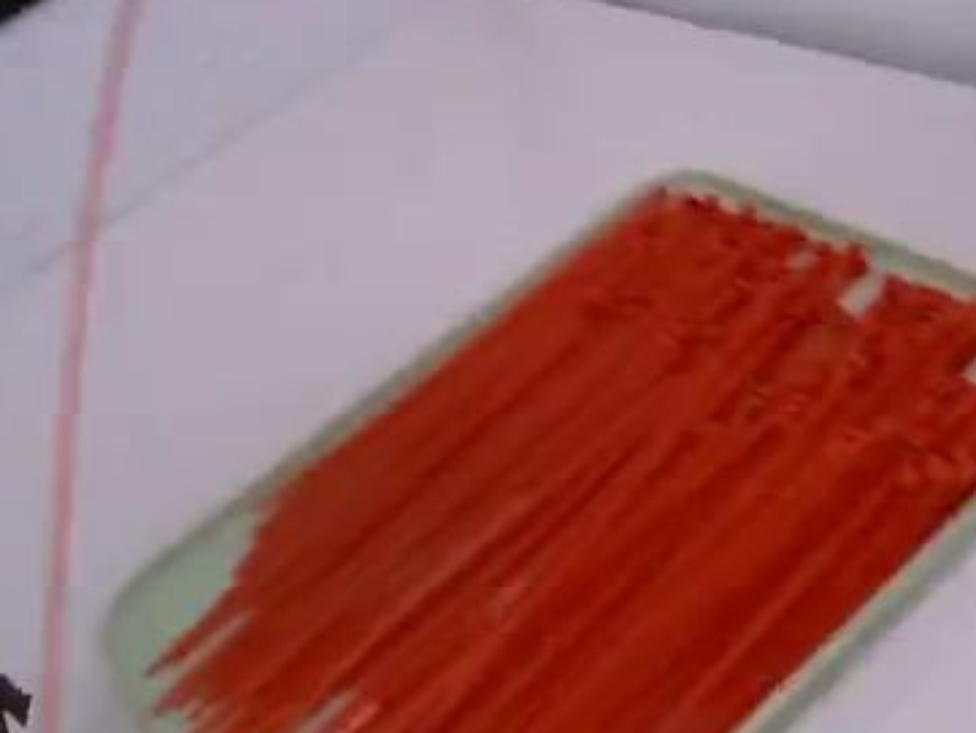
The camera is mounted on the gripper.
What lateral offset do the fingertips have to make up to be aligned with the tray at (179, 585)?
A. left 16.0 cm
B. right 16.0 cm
A. left 16.0 cm
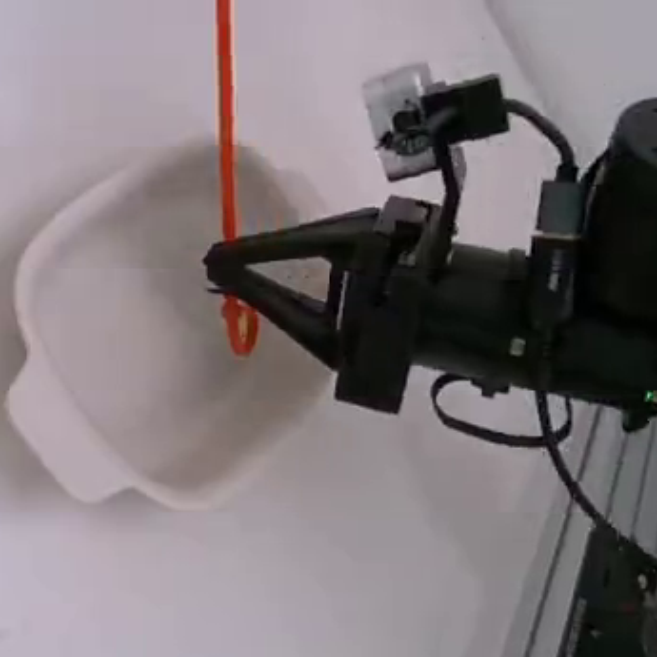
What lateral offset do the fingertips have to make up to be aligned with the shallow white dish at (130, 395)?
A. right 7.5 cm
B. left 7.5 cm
B. left 7.5 cm
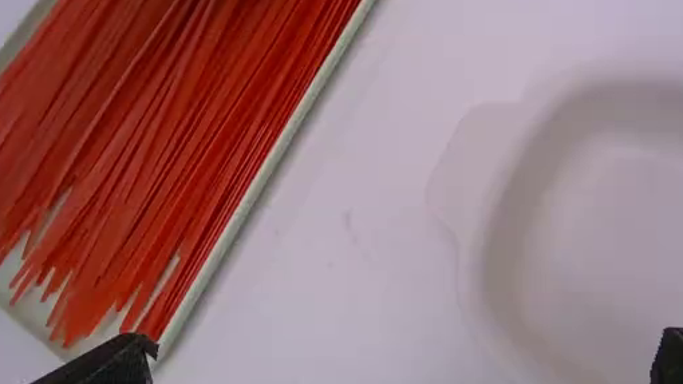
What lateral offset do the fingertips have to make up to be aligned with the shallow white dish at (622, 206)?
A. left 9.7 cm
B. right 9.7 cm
B. right 9.7 cm
